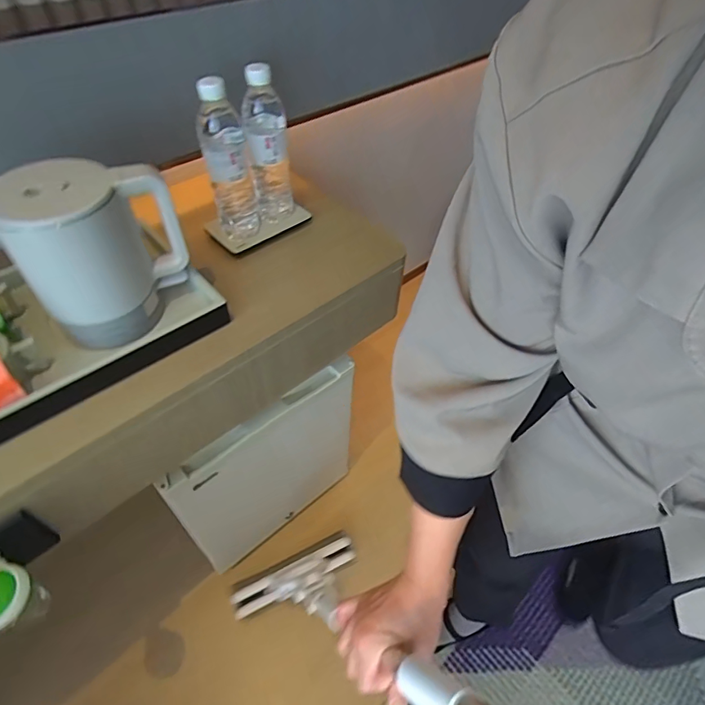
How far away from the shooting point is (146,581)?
3.509 feet

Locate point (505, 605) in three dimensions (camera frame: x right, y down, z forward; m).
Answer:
(0.263, 0.434, 0.772)

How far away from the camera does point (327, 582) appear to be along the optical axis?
73.9cm

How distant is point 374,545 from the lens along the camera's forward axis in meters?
1.138

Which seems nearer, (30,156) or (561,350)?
(561,350)

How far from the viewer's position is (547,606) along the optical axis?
1012 mm

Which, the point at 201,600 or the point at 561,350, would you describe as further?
the point at 201,600

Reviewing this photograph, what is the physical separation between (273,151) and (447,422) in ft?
1.631

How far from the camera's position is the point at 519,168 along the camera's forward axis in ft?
0.723

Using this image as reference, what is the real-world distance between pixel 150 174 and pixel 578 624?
118.4 cm

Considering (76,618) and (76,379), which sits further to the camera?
(76,618)

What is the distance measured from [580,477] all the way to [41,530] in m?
0.608

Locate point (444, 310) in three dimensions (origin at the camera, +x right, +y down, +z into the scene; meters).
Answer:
(0.071, -0.033, 0.350)

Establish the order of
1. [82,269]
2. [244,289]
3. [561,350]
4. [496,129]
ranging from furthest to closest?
[244,289] → [82,269] → [561,350] → [496,129]

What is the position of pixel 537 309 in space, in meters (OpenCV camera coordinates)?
(0.122, -0.028, 0.296)

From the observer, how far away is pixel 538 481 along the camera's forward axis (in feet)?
1.667

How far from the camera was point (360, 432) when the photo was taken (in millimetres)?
1403

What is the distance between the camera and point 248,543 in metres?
1.049

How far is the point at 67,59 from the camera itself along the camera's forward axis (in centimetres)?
56.2

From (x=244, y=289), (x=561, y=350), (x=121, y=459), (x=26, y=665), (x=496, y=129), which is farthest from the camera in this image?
(x=26, y=665)

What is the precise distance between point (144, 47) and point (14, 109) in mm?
194

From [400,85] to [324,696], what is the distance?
4.145 feet

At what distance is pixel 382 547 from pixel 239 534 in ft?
1.191
